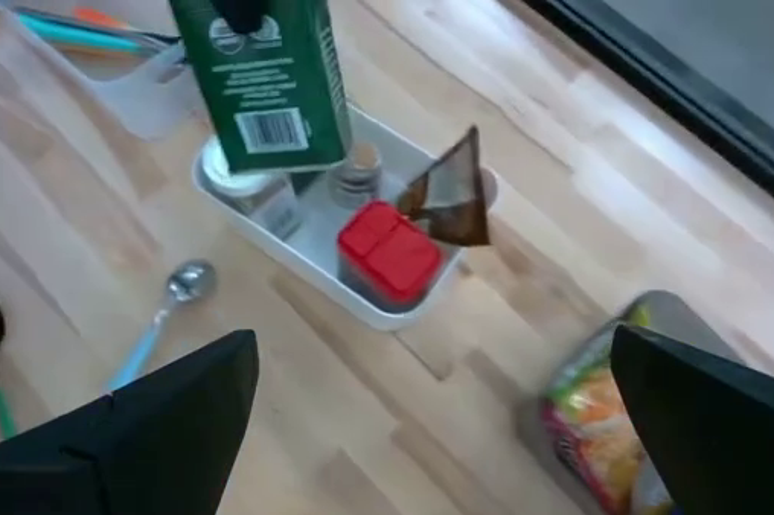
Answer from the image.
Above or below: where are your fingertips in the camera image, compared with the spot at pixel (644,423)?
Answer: Above
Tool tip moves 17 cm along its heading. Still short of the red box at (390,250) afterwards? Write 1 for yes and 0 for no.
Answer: 1
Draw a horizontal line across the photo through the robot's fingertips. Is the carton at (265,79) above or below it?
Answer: Above
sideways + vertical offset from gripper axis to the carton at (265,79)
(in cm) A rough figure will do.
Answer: Left: 7 cm / up: 6 cm
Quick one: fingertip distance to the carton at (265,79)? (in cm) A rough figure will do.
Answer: About 15 cm
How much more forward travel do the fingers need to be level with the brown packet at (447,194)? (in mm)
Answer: About 264 mm
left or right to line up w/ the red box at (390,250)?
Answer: Left
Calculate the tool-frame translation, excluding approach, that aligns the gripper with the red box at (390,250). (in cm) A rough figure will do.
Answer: Left: 2 cm / down: 5 cm
